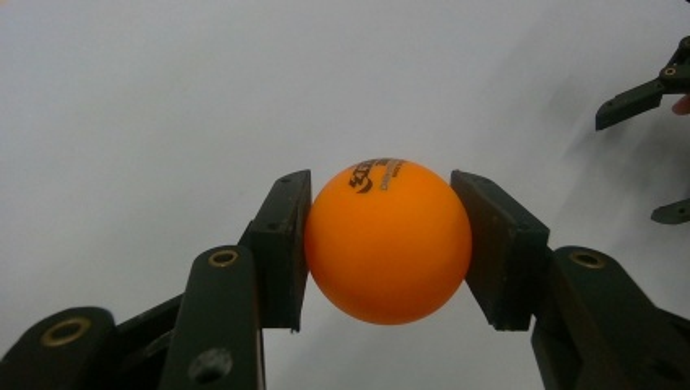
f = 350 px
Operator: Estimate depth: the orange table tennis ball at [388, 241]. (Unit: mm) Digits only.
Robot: 77
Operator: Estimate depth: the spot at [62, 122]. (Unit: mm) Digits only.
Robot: 215
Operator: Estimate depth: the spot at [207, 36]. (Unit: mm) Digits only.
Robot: 251
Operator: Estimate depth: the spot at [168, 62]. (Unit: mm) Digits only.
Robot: 239
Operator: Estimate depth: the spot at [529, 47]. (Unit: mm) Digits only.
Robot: 296
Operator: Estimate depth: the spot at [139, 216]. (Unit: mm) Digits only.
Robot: 205
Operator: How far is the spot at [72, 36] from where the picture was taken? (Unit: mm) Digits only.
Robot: 234
